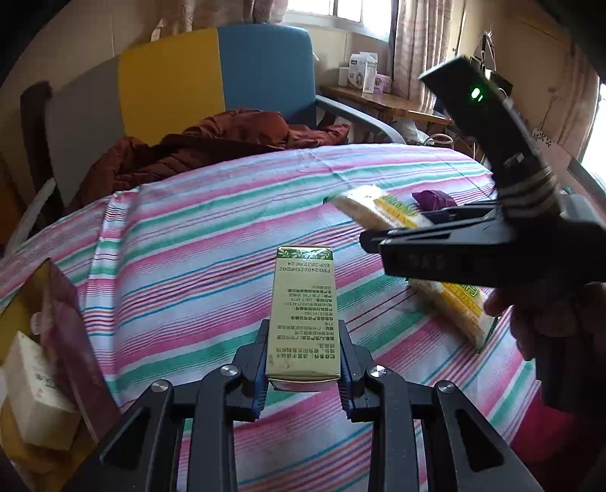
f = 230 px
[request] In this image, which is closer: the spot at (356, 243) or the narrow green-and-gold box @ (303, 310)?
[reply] The narrow green-and-gold box @ (303, 310).
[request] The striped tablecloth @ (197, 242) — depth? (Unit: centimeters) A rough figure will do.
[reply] 23 centimeters.
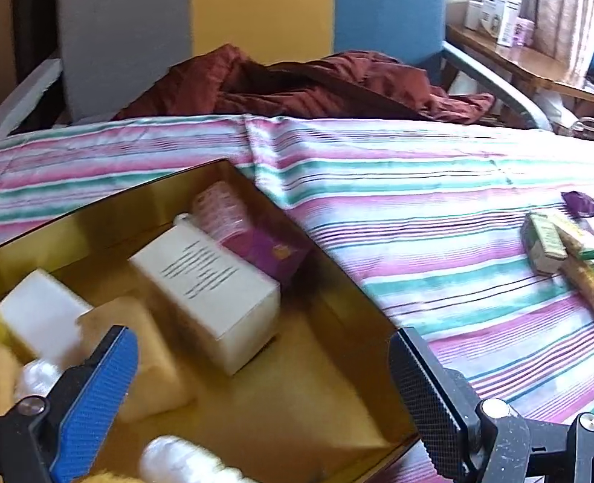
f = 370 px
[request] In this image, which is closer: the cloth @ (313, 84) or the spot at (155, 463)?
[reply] The spot at (155, 463).
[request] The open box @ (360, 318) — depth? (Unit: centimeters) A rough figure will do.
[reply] 25 centimeters.
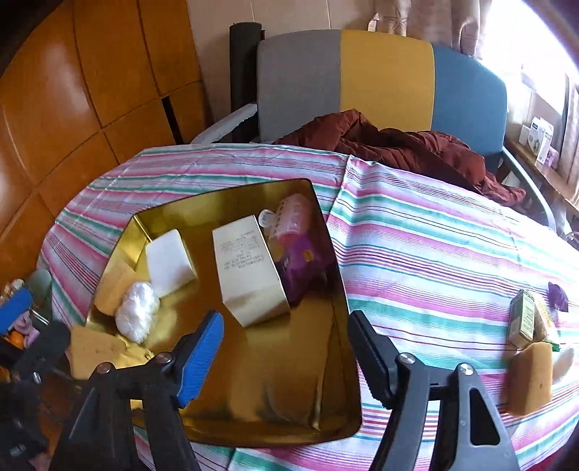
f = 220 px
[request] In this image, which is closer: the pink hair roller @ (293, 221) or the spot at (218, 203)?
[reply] The pink hair roller @ (293, 221).
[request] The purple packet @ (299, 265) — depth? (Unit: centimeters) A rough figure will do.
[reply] 21 centimeters.
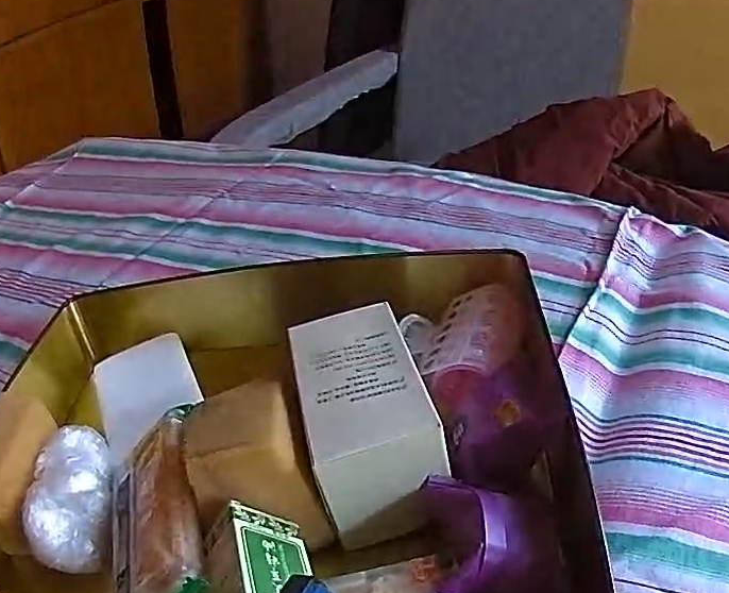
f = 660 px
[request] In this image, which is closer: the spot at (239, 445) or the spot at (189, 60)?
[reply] The spot at (239, 445).
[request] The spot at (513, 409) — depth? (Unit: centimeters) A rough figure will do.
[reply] 26 centimeters.
